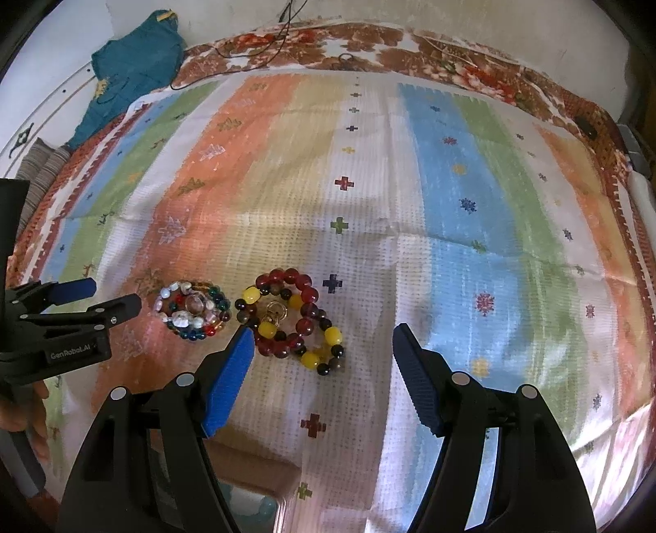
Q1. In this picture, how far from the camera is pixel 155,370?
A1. 17.5cm

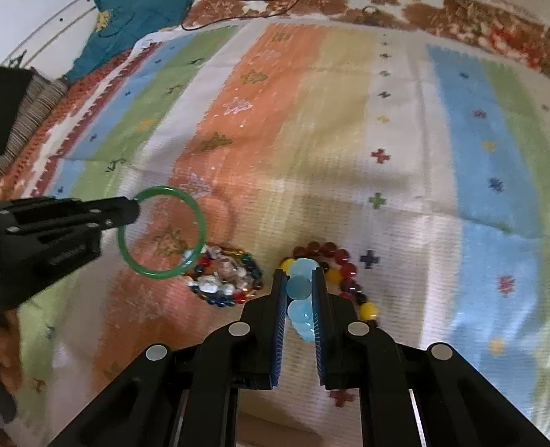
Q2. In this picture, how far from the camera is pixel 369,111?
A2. 29.1cm

